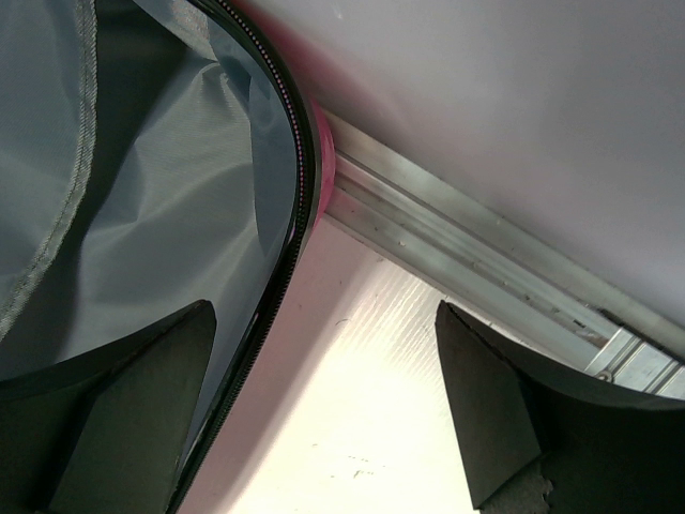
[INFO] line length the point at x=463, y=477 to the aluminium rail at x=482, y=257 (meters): 0.157
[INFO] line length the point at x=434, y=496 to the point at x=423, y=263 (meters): 0.172
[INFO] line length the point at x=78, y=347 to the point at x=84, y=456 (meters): 0.242
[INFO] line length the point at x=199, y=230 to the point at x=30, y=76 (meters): 0.114
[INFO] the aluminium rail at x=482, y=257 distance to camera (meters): 0.263
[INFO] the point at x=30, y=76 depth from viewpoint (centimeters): 20.6
